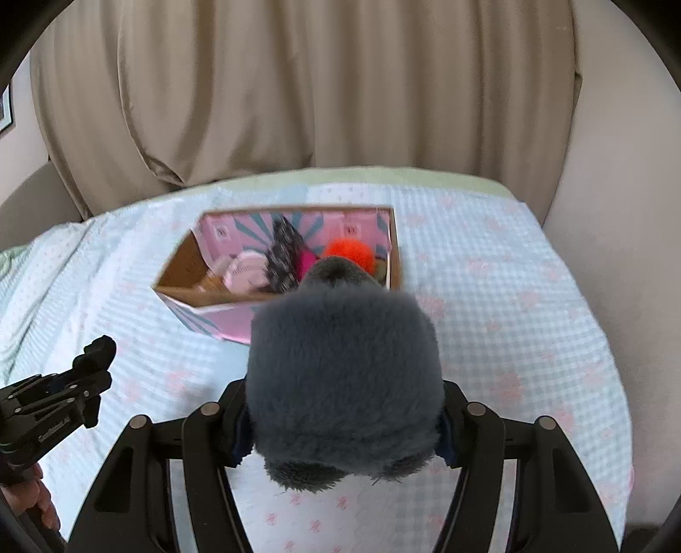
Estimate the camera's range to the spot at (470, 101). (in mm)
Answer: 542 mm
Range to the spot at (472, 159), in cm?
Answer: 67.3 cm
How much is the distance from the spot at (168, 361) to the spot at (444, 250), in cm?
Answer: 48.3 cm
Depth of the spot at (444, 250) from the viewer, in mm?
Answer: 427 mm
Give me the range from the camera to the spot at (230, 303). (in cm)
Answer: 26.8 cm
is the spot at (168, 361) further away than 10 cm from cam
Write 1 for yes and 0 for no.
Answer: 1
